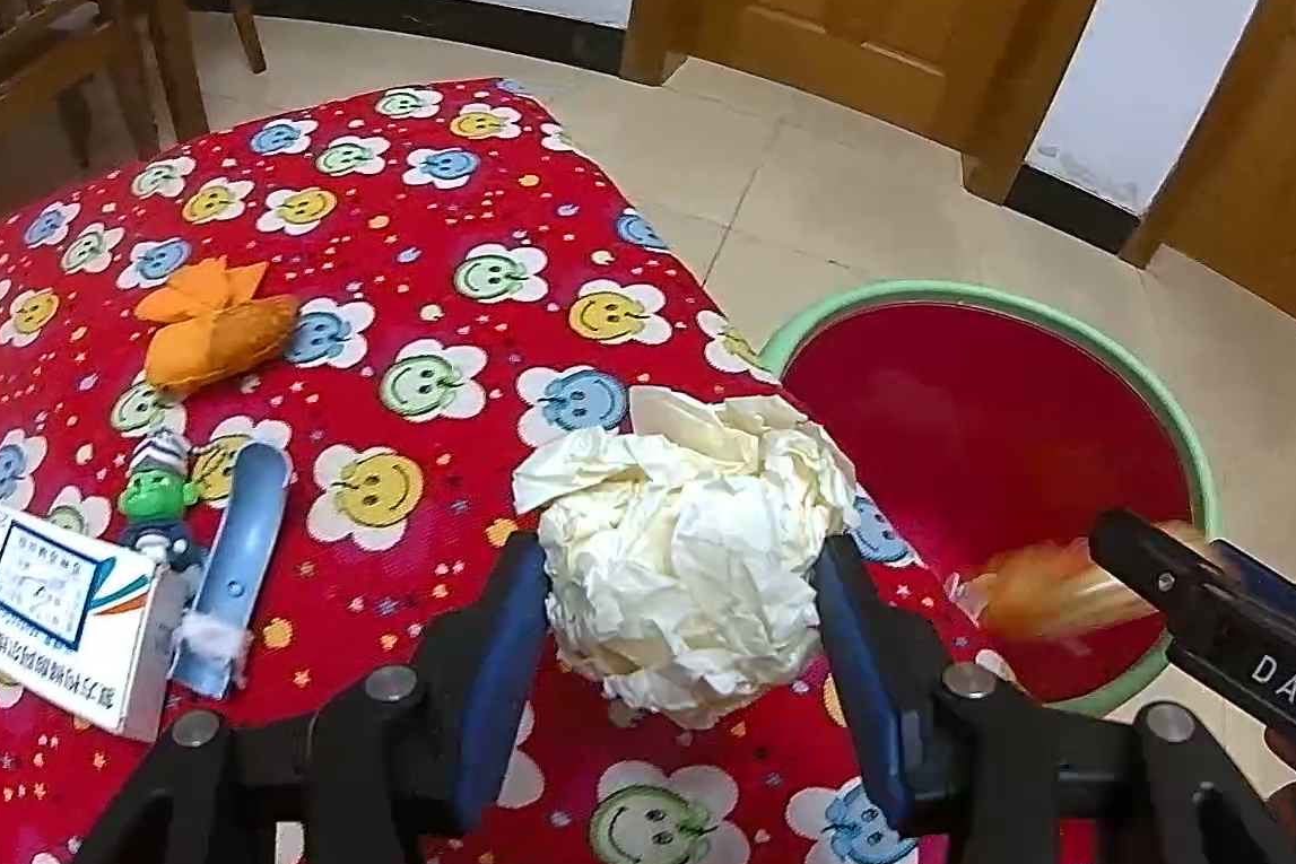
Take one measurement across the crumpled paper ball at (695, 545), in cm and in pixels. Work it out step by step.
True span ≈ 4.7 cm
Opposite edges: (633, 433), (774, 687)
Apparent span = √((774 − 633)² + (687 − 433)²) = 291 px
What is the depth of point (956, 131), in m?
1.66
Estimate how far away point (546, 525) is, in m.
0.11
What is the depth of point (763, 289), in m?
1.17
